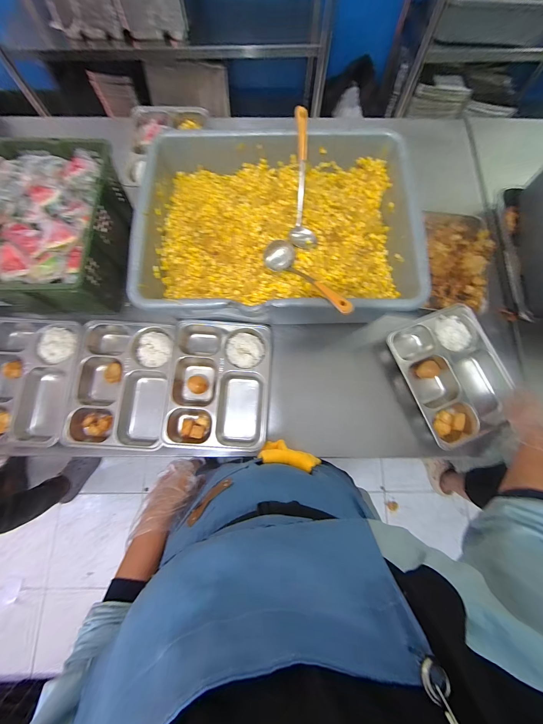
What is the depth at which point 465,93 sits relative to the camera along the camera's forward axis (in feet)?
4.59

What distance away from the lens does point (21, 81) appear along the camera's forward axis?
1415 mm

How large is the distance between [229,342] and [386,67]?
2.03 meters

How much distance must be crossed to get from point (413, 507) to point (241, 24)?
2.58m

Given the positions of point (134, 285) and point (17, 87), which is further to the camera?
point (17, 87)

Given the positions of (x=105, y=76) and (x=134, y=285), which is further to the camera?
(x=105, y=76)

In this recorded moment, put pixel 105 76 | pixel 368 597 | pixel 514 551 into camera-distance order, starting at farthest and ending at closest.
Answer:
pixel 105 76 → pixel 514 551 → pixel 368 597

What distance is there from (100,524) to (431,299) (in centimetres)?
173.4

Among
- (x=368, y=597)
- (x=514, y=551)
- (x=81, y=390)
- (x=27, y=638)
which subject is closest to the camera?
(x=368, y=597)

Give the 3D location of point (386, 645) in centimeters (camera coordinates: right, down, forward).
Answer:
(7.8, 19.2, 18.1)

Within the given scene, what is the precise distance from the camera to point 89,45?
4.312ft

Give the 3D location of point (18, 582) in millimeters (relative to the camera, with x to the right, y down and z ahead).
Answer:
(-1163, 1012, 1224)

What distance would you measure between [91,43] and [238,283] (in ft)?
5.80

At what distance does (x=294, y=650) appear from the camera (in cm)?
16.9

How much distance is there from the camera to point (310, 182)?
0.67 m

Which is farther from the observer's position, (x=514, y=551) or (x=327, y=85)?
(x=327, y=85)

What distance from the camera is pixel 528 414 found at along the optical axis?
1.614 ft

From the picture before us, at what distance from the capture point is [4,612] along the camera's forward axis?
118.2 centimetres

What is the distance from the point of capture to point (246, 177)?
26.46 inches

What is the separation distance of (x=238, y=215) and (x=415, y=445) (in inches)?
26.87

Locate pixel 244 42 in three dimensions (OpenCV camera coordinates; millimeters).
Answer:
(-144, -1674, 1394)

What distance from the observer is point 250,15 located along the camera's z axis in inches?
52.08

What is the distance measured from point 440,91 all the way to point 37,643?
326.4 cm
